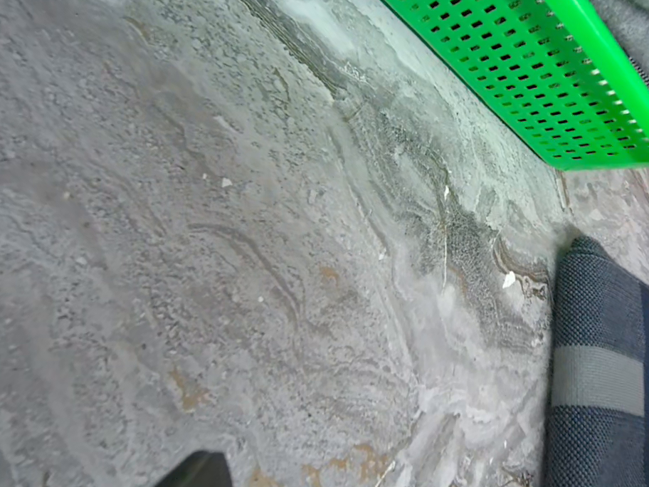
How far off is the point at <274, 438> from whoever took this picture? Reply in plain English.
I'd estimate 18.5 cm.

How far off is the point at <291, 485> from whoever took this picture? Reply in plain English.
I'd estimate 18.6 cm.

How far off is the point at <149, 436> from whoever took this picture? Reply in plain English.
I'd estimate 16.9 cm.

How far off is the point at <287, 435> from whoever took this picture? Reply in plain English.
I'd estimate 18.8 cm.

